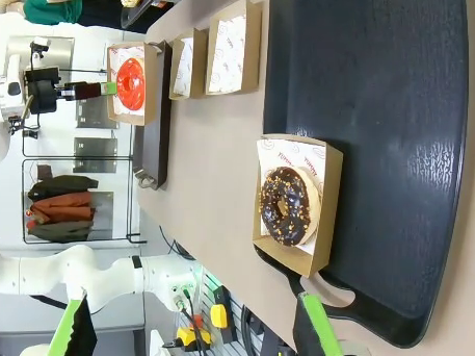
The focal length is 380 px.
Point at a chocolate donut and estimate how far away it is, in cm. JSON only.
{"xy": [289, 196], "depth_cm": 40.6}
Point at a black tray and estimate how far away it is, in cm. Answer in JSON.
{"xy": [367, 56], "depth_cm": 33.0}
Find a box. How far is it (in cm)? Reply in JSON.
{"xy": [305, 263], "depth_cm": 39.8}
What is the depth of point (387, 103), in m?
0.312
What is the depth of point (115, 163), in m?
4.100
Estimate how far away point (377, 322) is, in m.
0.306
